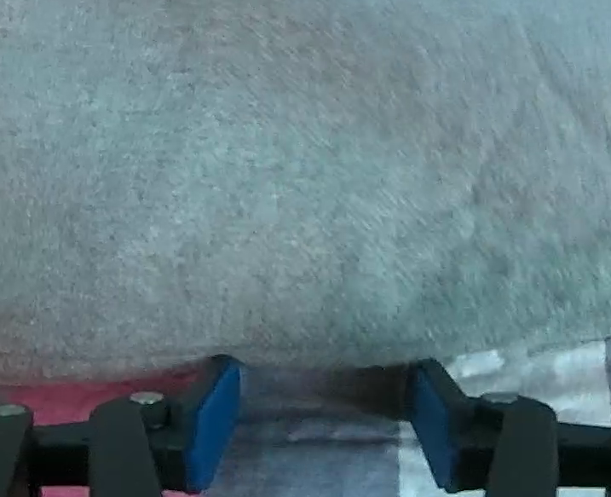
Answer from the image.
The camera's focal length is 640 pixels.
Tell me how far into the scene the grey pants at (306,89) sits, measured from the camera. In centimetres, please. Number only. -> 18.1
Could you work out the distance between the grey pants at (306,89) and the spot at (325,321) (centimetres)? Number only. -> 7.0
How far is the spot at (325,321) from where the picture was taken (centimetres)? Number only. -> 15.5
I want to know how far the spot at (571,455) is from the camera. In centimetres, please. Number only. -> 9.1
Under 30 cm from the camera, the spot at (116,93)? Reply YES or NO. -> YES
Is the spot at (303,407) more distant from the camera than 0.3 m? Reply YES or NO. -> NO
